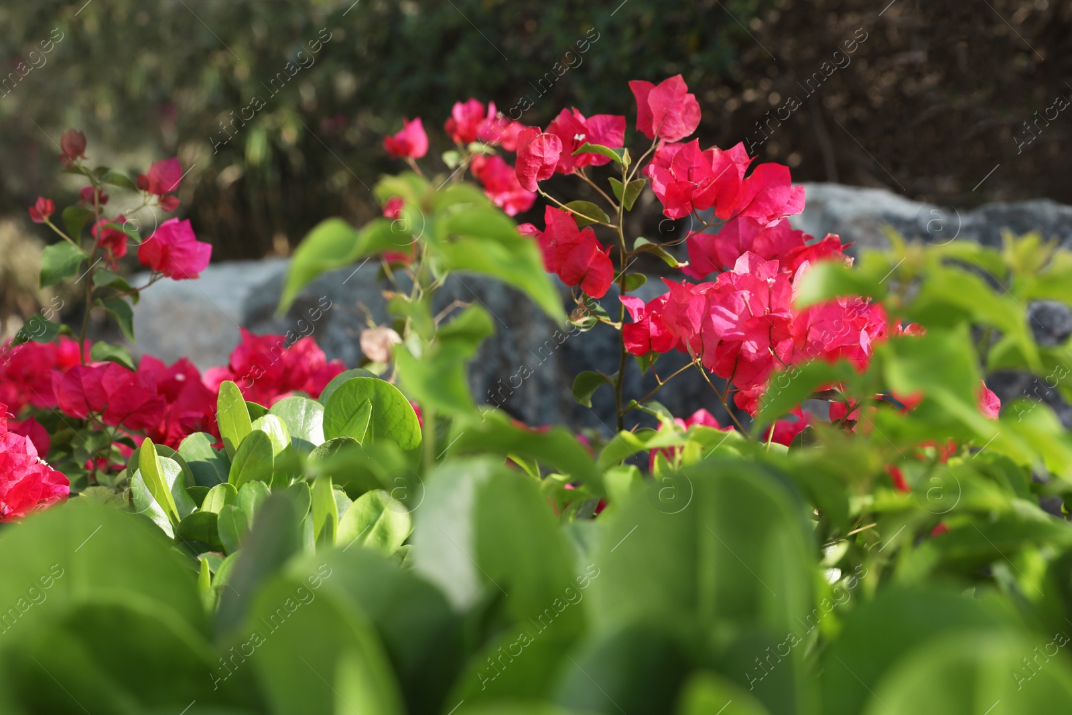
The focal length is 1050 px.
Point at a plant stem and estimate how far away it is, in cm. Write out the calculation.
Position in the image: (621, 317)
Edge pixels: (619, 431), (623, 167)
Apparent span = √((623 - 619)² + (431 - 167)²) = 264 px
Real span ≈ 14.6 cm
Depth = focal length × real span / apparent span = 1050 × 14.6 / 264 = 58.1 cm
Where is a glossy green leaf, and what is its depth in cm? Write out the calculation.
Position in the image: (373, 415)
Edge pixels: (328, 399), (421, 435)
Apparent span = √((421 - 328)² + (435 - 399)²) = 100 px
Real span ≈ 4.5 cm
Depth = focal length × real span / apparent span = 1050 × 4.5 / 100 = 47.2 cm
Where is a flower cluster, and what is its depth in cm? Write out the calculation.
Position in the image: (719, 255)
Edge pixels: (458, 105), (865, 366)
Apparent span = √((865 - 458)² + (366 - 105)²) = 483 px
Real span ≈ 26.1 cm
Depth = focal length × real span / apparent span = 1050 × 26.1 / 483 = 56.7 cm
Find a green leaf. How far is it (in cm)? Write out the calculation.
Position in the image: (707, 552)
Edge pixels: (600, 569), (813, 537)
Apparent span = √((813 - 600)² + (569 - 537)²) = 215 px
Real span ≈ 6.6 cm
Depth = focal length × real span / apparent span = 1050 × 6.6 / 215 = 32.2 cm
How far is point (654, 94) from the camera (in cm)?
58.3
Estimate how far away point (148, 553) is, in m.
0.333
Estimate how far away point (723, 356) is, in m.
0.507
